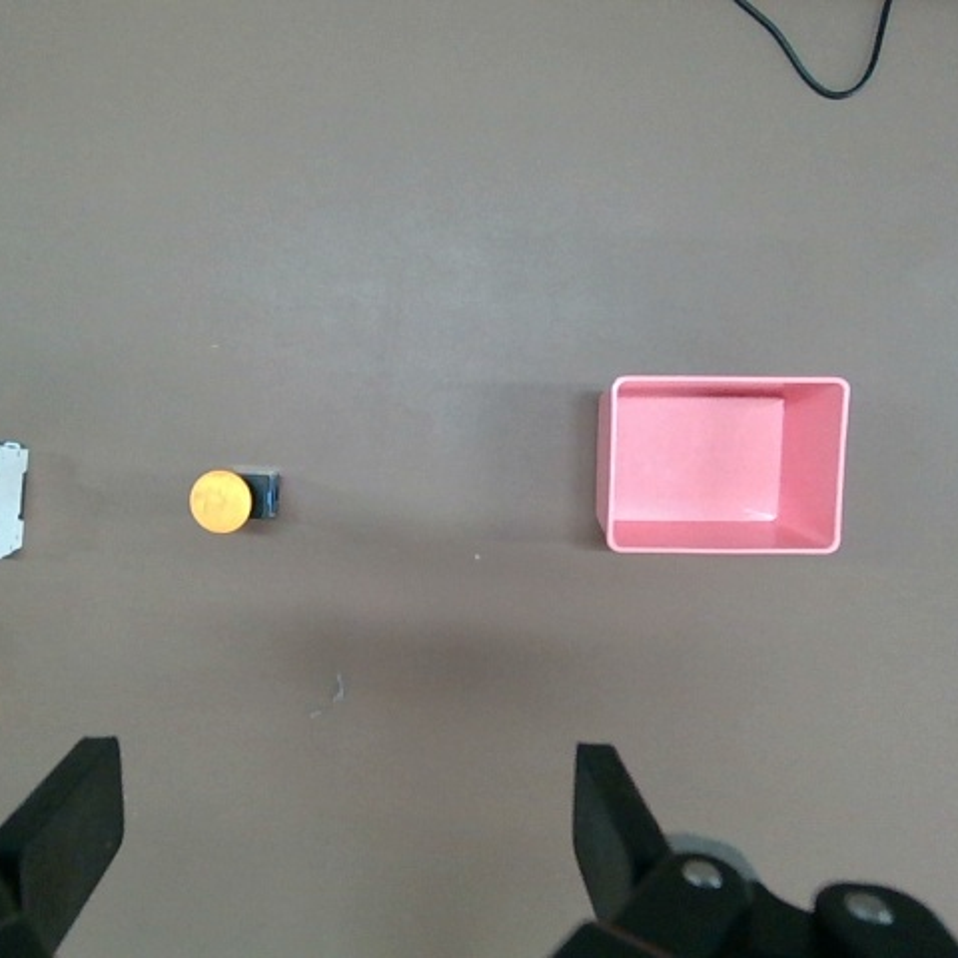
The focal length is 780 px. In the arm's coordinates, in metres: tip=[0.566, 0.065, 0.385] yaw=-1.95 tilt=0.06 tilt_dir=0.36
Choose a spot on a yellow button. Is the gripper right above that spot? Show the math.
Yellow button: pixel (222, 493)
Where the gripper would land: (408, 525)
Gap right in the picture ≈ -0.110 m
Gap up in the picture ≈ 0.031 m
Picture right, in the arm's axes = (cos(yaw), sin(yaw)) = (cos(-1.95), sin(-1.95)) = (-0.370, -0.929)
Picture up, in the arm's axes = (-sin(yaw), cos(yaw)) = (0.929, -0.370)
Move = gap right × picture right + gap up × picture up = -0.110 × (-0.370, -0.929) + 0.031 × (0.929, -0.370) = (0.069, 0.091) m
Target = tip + move = (0.566, 0.065) + (0.069, 0.091) = (0.635, 0.156) m
Distance to move = √(0.069² + 0.091²) = 0.114 m
Lined up (within 0.02 m)? 0.114 ≥ 0.02, so no
